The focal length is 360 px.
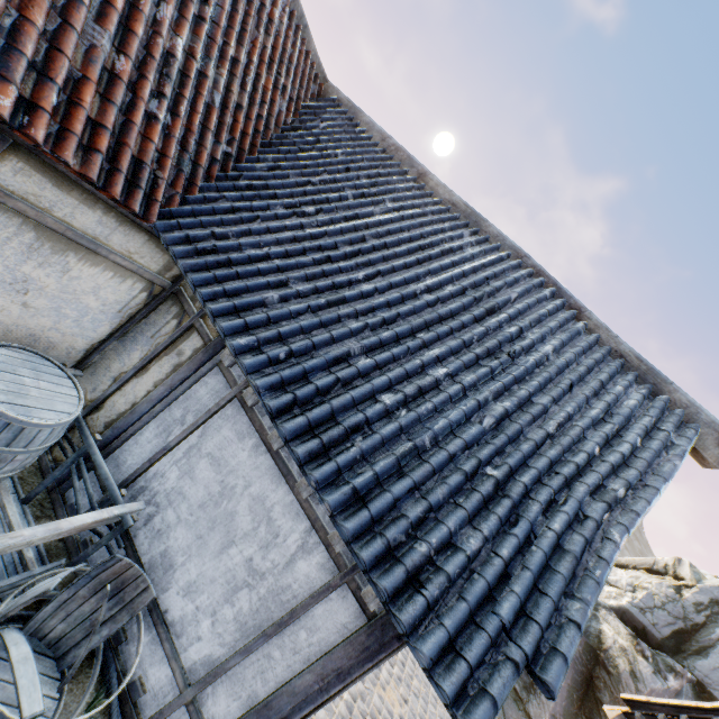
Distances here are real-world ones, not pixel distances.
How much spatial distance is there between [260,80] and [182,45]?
138 centimetres

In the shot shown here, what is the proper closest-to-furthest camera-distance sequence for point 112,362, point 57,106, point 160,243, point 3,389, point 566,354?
point 57,106 → point 3,389 → point 160,243 → point 566,354 → point 112,362

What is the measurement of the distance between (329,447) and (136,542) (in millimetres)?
2618

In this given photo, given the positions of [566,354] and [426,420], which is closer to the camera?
[426,420]

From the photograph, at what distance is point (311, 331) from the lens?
3.10 meters

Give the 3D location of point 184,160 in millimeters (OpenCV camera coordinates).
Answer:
(-1688, -1927, 3475)

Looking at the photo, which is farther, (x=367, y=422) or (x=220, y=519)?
(x=220, y=519)

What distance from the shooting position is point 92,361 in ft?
13.9

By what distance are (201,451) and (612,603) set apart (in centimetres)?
1246

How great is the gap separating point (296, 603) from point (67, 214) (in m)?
3.75

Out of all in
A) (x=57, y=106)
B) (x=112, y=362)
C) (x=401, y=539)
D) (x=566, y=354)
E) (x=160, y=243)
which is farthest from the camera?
(x=112, y=362)

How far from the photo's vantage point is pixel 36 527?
2623mm

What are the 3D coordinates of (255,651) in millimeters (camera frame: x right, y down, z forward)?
(-891, 2501, 3084)

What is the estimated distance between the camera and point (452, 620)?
2.07 m

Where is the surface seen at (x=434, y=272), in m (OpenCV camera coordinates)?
(0.85, -0.99, 4.11)

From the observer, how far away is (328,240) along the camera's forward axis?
12.7 feet

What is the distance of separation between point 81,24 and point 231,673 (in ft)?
16.9

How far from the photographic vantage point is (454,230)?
15.8 feet

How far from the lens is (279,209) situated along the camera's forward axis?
3998 mm

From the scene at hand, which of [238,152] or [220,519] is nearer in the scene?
[220,519]

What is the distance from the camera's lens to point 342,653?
2.87m

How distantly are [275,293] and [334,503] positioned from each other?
6.03 ft

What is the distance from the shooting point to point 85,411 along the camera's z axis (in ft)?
13.4
